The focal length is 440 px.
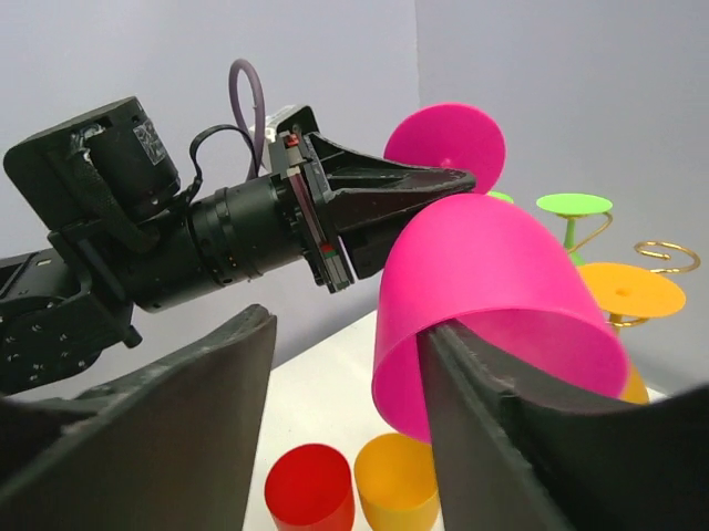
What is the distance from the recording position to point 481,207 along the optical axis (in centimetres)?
17.1

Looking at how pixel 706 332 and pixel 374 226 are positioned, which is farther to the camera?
pixel 706 332

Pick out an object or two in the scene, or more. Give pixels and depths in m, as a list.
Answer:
- bowl (487, 288): 0.126 m

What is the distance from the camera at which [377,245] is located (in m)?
0.235

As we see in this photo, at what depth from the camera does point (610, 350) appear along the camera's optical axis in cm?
13.5

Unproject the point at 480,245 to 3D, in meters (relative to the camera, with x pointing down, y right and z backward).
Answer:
(-0.006, 0.043, -0.147)

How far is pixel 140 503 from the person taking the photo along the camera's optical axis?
63 millimetres

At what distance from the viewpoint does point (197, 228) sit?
9.63 inches

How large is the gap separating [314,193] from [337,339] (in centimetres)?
65.8

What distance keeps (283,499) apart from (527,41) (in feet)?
2.255

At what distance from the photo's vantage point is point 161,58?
0.533 metres

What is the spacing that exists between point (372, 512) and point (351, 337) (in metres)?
0.468

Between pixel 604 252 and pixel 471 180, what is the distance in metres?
0.566

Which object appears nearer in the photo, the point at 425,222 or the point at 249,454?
the point at 249,454

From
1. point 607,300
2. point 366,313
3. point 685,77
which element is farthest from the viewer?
point 366,313

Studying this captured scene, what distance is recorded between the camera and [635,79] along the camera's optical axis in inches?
22.04

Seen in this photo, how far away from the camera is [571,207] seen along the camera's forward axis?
0.455 m

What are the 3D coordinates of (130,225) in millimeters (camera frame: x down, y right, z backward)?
(-19, -116, -225)
